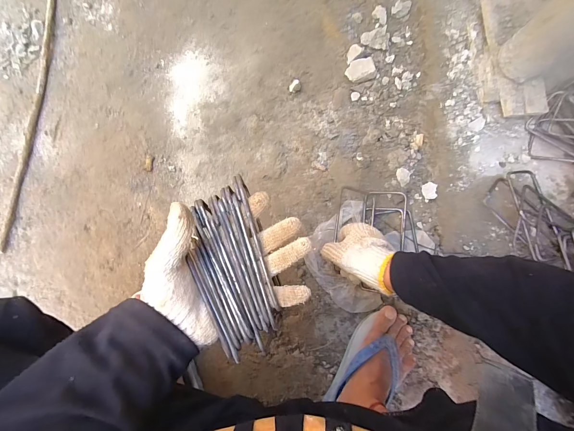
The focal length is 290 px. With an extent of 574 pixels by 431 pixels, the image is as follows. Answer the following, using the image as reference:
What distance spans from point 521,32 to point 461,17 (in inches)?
4.90

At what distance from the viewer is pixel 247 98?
1.788ft

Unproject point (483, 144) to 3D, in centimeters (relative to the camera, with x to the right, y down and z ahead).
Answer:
(33.8, -12.3, 49.3)

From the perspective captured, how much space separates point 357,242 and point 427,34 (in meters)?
0.42

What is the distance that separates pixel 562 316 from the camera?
216 millimetres

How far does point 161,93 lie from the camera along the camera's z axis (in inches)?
20.96

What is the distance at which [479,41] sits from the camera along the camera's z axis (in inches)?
19.39

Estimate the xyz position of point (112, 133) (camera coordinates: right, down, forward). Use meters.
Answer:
(-0.320, -0.152, 0.527)

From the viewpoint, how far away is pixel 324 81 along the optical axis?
0.56 metres

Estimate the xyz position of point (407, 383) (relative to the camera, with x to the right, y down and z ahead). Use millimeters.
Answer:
(205, 285, 487)

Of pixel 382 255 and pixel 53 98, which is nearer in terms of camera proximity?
pixel 382 255

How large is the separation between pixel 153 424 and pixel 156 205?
1.202 feet

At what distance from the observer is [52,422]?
0.644 feet

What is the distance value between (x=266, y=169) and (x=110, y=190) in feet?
0.93

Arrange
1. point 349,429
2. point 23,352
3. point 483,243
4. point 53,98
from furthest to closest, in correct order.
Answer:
point 53,98 > point 483,243 > point 23,352 > point 349,429

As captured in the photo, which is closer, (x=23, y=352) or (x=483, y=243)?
(x=23, y=352)

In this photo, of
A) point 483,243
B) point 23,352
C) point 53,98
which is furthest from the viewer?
point 53,98

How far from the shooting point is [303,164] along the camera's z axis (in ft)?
1.76

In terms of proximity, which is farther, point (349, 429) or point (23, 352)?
point (23, 352)

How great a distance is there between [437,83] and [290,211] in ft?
1.13

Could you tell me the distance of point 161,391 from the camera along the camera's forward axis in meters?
0.25

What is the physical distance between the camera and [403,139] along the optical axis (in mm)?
531

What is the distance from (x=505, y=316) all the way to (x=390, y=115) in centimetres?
41.5
